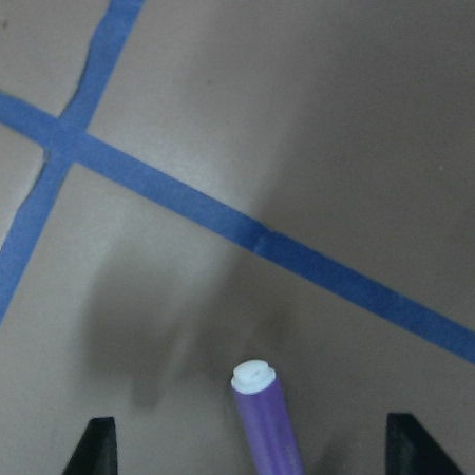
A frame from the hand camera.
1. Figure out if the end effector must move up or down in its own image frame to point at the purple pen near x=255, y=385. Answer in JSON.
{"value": "up"}
